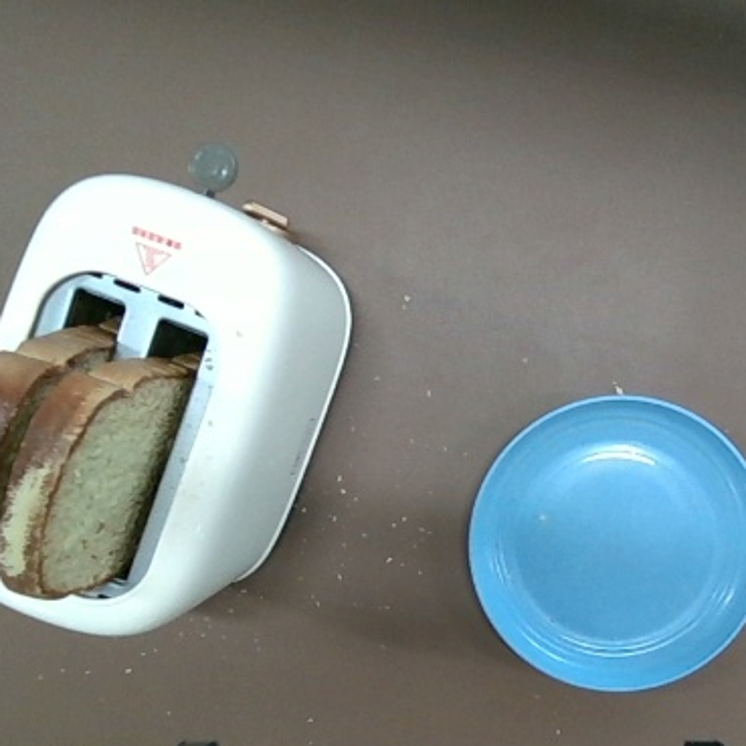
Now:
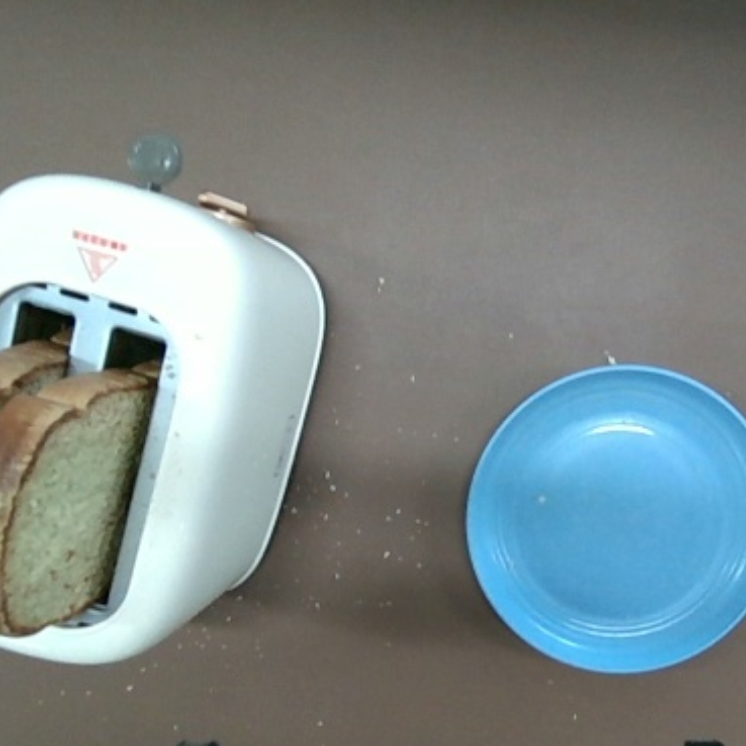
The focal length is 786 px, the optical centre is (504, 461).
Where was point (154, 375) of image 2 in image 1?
[193, 366]
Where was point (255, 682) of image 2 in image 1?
[251, 674]
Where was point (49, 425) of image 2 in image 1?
[99, 401]
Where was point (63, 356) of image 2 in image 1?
[111, 342]
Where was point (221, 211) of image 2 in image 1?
[264, 220]
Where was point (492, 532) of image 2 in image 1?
[492, 545]
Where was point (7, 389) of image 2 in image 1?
[61, 366]
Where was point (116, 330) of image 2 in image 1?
[162, 322]
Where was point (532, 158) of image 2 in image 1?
[558, 196]
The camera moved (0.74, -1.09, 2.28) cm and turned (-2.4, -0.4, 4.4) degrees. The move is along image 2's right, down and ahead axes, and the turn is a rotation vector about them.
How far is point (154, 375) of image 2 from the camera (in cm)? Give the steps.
Same point in image 1: (193, 366)
Lens distortion: small
With the camera's turn undone = (193, 366) rotated by (2.4, 0.4, -4.4) degrees = (190, 357)
Disparity in x = 190 - 154 = 36 px
Pixels from centre = 190 - 504 = -314 px
Depth = (focal length * move right - pixels from centre * move ahead) / disparity = (786 * 0.74 - (-314) * 2.28) / 36 = (581.64 - (-715.92)) / 36 = 1297.56 / 36 = 36.0 cm
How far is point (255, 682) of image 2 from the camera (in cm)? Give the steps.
Same point in image 1: (251, 674)
Lens distortion: small
With the camera's turn undone = (251, 674) rotated by (2.4, 0.4, -4.4) degrees = (275, 657)
Disparity in y = 657 - 682 = -25 px
Pixels from centre = 657 - 461 = 196 px
Depth = (focal length * move down - pixels from centre * move ahead) / disparity = (786 * (-1.09) - 196 * 2.28) / (-25) = (-856.74 - 446.88) / (-25) = -1303.62 / (-25) = 52.1 cm
